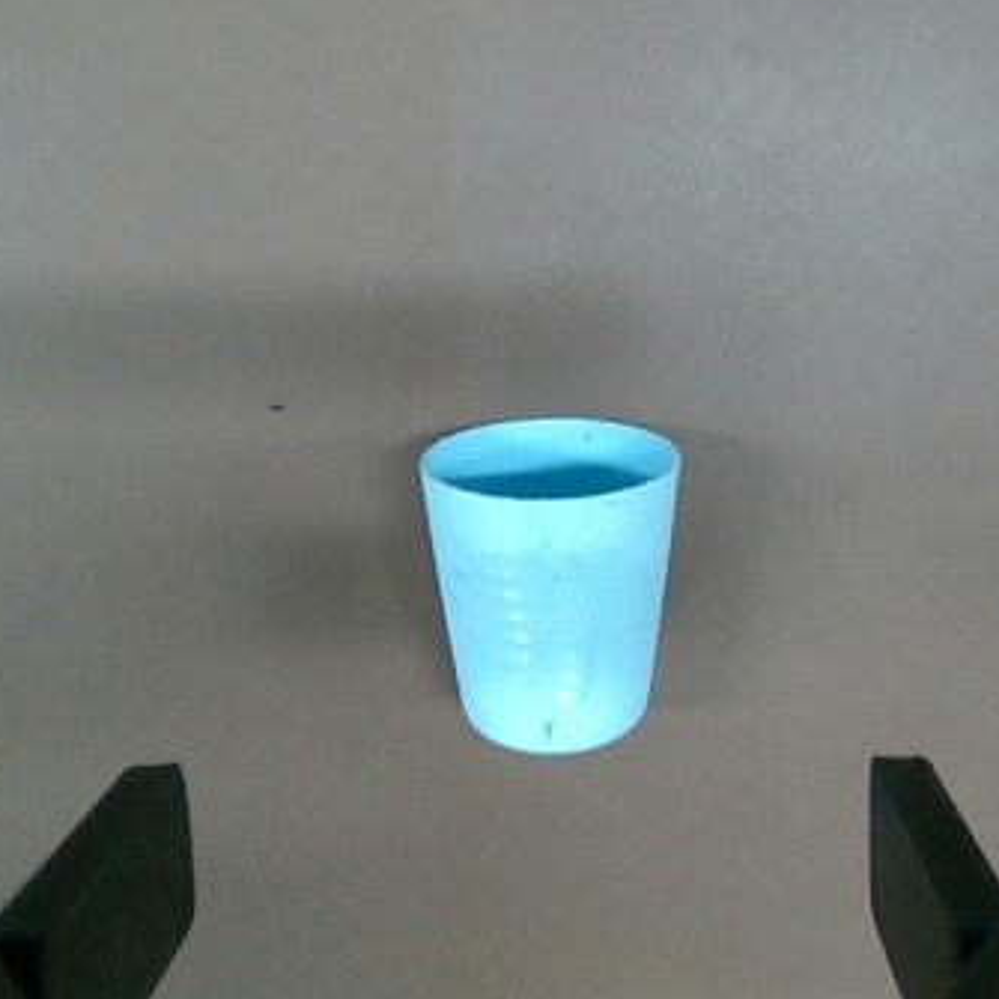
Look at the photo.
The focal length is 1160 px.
Query: How far does the cup at (553, 585) extend at its longest?
A: 3.9 in B: 8.5 in C: 2.6 in D: 5.7 in
Result: A
Query: How far should the jaws open to grab the cup at (553, 585)?
A: 1.2 in B: 10.6 in C: 5.1 in D: 2.4 in
Result: D
